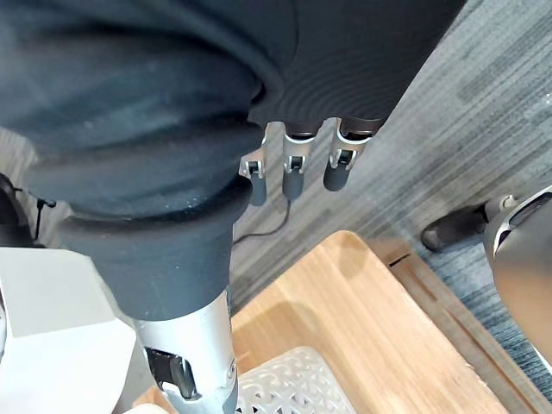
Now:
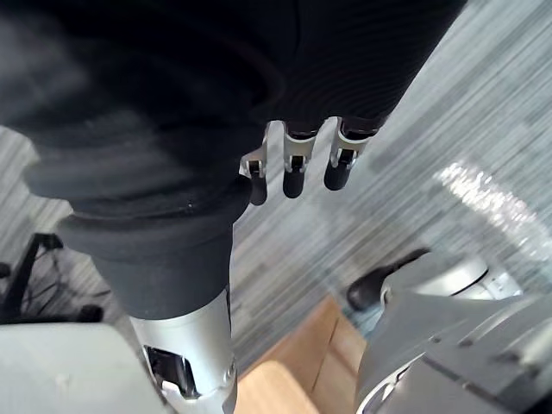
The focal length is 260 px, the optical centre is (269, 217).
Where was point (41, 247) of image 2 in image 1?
hidden
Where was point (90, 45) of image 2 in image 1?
on the gripper
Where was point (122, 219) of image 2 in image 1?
on the gripper
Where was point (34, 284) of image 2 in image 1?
hidden
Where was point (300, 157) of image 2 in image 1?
on the gripper
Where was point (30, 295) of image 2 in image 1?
hidden
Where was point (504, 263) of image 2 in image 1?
out of view
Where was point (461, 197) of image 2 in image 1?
out of view
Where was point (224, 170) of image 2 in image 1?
on the gripper
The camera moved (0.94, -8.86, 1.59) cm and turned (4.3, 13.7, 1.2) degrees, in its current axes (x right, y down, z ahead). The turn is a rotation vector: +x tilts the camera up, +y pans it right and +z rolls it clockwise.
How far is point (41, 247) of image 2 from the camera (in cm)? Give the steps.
Same point in image 1: hidden, so can't triangulate
Estimated depth: about 84.8 cm
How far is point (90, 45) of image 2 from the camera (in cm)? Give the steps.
Same point in image 1: it moves with the camera, so can't triangulate
Estimated depth: about 3.9 cm
